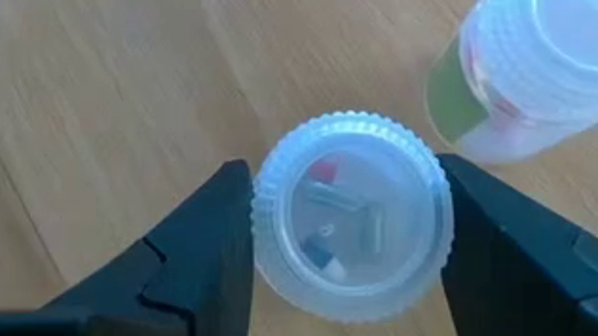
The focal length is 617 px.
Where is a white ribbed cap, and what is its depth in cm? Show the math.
Position in the image: (281, 218)
Edges: (344, 113), (361, 321)
Apparent size = sqrt((361 - 344)^2 + (321 - 113)^2) = 209 px
Real size: about 3.2 cm
Depth = focal length * real size / apparent size = 617 * 3.2 / 209 = 9.4 cm
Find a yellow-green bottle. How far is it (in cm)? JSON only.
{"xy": [563, 50], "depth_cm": 10.4}
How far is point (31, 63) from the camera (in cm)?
15.7
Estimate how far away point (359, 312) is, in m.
0.094
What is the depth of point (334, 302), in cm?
9.4
